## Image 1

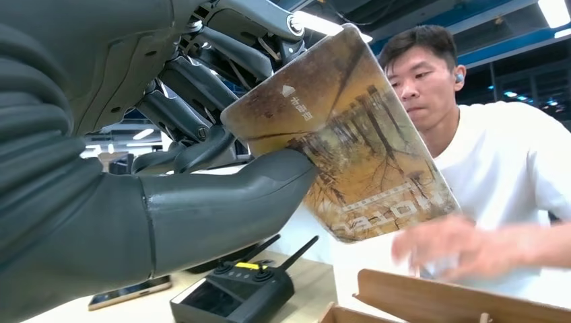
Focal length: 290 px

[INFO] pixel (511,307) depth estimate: 171 millimetres
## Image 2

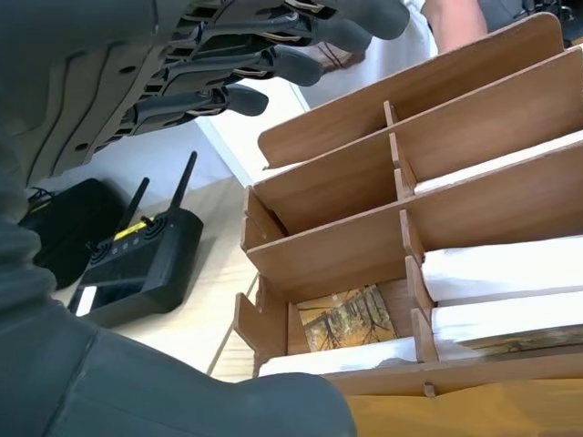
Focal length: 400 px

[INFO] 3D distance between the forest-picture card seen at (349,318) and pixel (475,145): 122 millimetres
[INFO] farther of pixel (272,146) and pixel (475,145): pixel (272,146)
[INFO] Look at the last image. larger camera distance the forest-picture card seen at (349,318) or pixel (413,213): the forest-picture card seen at (349,318)
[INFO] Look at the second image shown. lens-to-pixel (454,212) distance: 193 millimetres
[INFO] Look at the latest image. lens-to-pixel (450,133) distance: 209 millimetres
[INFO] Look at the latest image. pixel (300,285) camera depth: 246 millimetres
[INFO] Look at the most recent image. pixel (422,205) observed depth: 193 millimetres
